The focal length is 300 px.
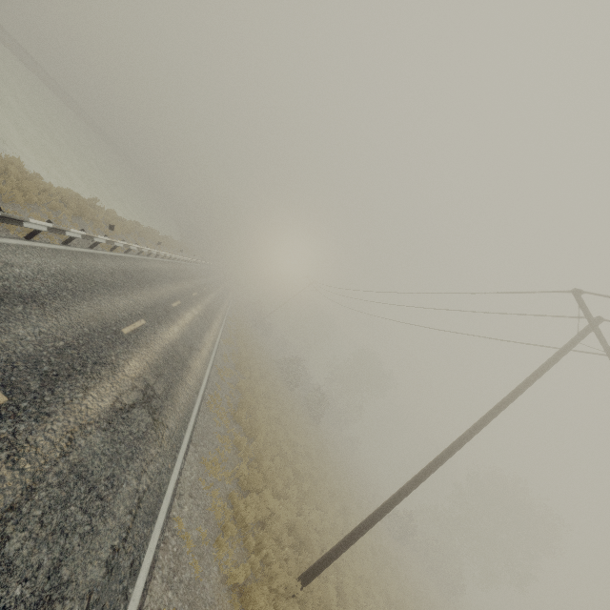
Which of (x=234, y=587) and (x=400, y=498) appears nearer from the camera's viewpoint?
(x=234, y=587)

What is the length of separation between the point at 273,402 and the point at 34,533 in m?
18.4

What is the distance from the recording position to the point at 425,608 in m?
19.5

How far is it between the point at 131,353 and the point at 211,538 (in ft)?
18.4

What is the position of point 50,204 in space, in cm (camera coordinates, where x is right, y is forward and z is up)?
(-1048, 1253, 413)

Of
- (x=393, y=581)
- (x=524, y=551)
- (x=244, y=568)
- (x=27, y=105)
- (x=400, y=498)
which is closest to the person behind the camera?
(x=244, y=568)

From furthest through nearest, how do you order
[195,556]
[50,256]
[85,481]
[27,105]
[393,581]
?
[27,105] → [393,581] → [50,256] → [195,556] → [85,481]

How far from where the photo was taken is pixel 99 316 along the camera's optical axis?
9.34m

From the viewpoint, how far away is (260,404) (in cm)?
1947

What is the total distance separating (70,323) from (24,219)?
3003 mm

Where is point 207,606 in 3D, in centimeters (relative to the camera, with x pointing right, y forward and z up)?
(-188, 588, -581)

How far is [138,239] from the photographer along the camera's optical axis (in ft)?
74.8

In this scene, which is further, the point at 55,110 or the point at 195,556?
the point at 55,110

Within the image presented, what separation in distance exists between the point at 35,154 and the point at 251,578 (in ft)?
76.8

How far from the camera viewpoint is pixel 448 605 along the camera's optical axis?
2572 cm

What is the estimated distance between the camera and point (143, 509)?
5.90 meters

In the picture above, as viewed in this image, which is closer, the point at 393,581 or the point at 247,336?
the point at 393,581

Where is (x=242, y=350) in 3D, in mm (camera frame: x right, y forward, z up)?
(-5341, 26094, -3873)

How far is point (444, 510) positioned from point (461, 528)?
3029 millimetres

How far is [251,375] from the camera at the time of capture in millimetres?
22031
